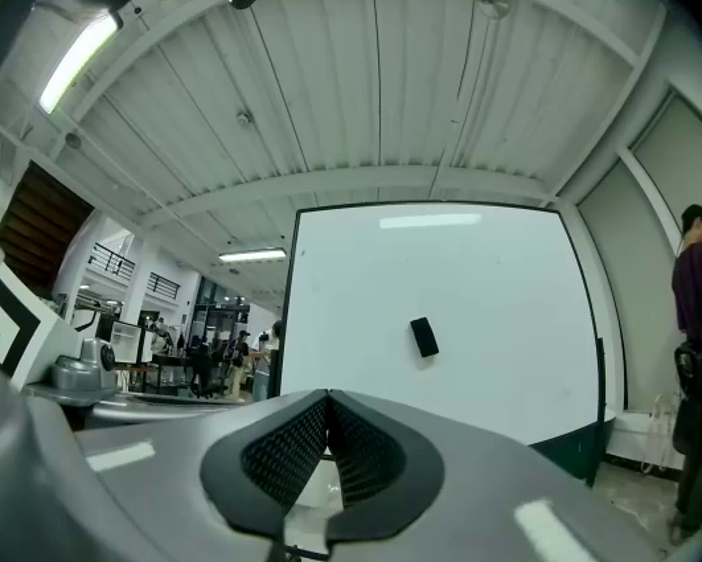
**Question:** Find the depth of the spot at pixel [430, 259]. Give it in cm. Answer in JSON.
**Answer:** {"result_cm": 58.7}

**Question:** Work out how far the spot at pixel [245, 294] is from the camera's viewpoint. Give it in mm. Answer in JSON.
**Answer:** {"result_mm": 2933}

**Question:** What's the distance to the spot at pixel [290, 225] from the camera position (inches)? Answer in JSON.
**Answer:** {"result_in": 91.3}

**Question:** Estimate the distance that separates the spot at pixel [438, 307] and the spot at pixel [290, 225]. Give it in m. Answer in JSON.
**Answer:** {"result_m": 2.164}

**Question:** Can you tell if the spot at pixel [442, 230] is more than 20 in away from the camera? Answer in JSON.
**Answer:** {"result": true}

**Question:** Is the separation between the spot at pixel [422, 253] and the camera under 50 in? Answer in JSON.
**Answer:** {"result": true}

